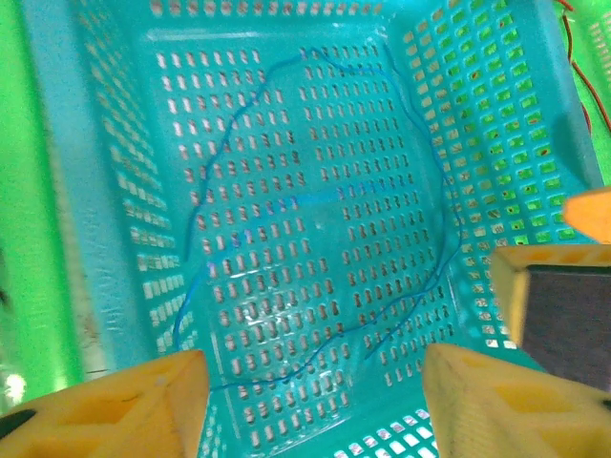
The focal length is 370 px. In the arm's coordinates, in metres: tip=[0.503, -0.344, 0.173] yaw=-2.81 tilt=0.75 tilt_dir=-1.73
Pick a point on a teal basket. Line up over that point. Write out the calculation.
Teal basket: at (106, 239)
Where the gripper would land: (219, 329)
Error right in the image ≈ -0.055 m
Error up in the image ≈ 0.037 m
Image right, in the arm's axes = (cos(yaw), sin(yaw)) = (cos(-2.81), sin(-2.81)) = (-0.946, -0.326)
Image up, in the arm's axes = (-sin(yaw), cos(yaw)) = (0.326, -0.946)
Move = error right * image right + error up * image up = -0.055 * (-0.946, -0.326) + 0.037 * (0.326, -0.946) = (0.064, -0.017) m
Goal = tip + move = (0.503, -0.344) + (0.064, -0.017) = (0.567, -0.361) m
Length of the move = sqrt(0.064^2 + (-0.017)^2) = 0.066 m
Lined up before the move (within 0.02 m)? 0.066 >= 0.02, so no
